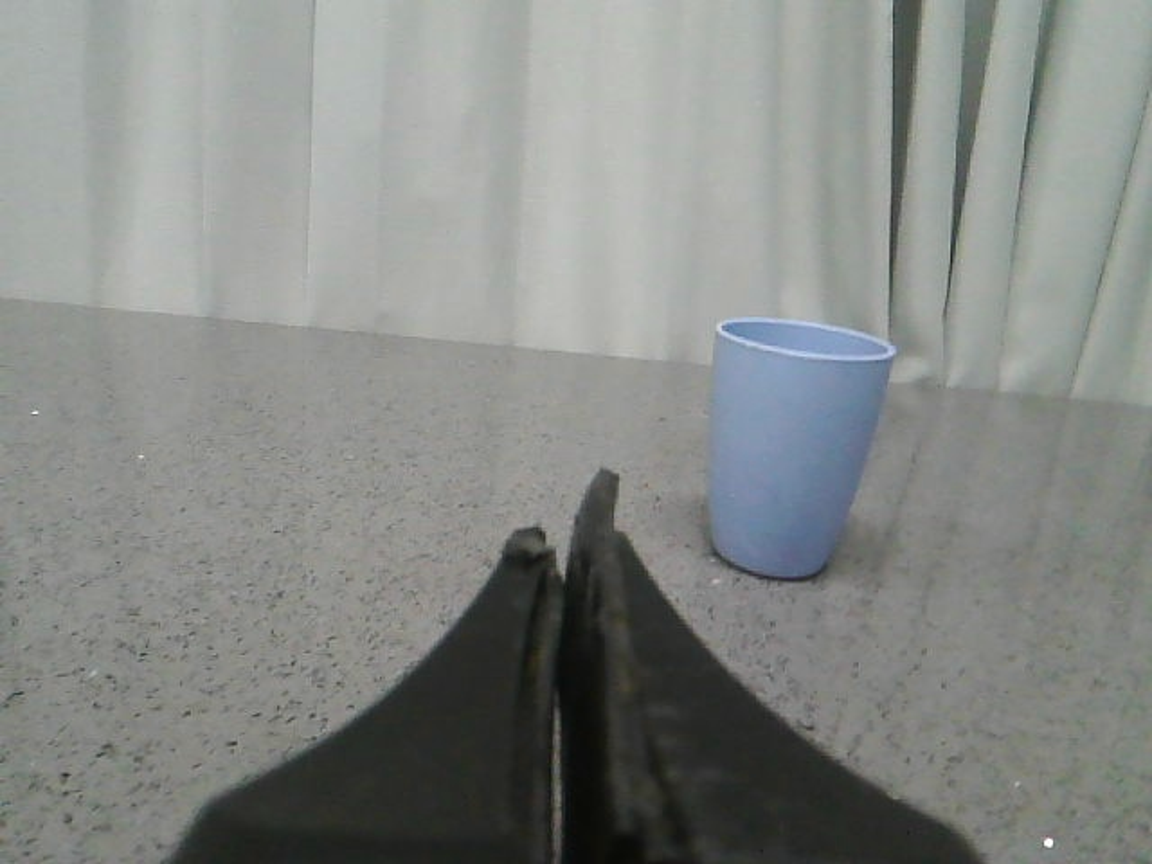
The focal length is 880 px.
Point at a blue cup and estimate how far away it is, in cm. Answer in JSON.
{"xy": [798, 386], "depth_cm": 36.4}
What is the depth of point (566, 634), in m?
0.112
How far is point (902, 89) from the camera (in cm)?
74.5
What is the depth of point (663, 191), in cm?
76.9
